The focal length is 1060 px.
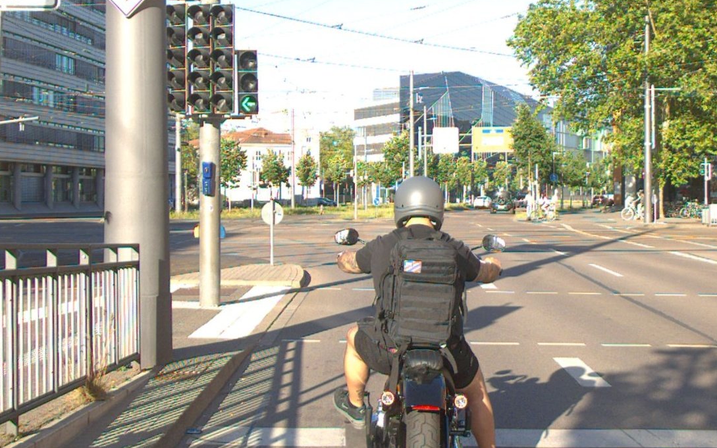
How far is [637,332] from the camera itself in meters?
11.9

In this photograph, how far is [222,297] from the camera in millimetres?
14148

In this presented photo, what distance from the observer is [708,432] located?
690 centimetres

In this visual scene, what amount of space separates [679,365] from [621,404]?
2.12m

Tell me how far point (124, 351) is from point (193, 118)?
6.40m

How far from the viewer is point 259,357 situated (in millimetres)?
9928

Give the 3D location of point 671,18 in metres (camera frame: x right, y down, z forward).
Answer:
(17.78, -11.12, 59.31)

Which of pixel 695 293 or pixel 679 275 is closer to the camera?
pixel 695 293

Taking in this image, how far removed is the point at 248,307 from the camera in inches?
554

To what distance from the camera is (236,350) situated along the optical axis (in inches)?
392

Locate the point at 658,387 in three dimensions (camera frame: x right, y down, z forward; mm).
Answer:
(2461, 1278, 8663)

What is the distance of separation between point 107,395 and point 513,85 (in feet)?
122

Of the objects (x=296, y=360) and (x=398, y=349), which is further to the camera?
(x=296, y=360)

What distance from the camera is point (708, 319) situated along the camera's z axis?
13.5 meters

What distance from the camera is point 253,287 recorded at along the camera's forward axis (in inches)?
664

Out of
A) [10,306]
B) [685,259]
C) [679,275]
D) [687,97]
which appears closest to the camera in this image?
[10,306]

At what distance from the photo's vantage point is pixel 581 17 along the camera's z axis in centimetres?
6137

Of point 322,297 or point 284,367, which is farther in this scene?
point 322,297

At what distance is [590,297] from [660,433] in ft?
30.5

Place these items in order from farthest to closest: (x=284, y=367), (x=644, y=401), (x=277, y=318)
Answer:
(x=277, y=318) > (x=284, y=367) > (x=644, y=401)

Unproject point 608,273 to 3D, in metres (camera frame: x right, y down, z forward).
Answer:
(4.82, 0.93, 20.35)

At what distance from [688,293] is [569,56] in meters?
46.4

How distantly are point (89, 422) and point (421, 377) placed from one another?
235cm
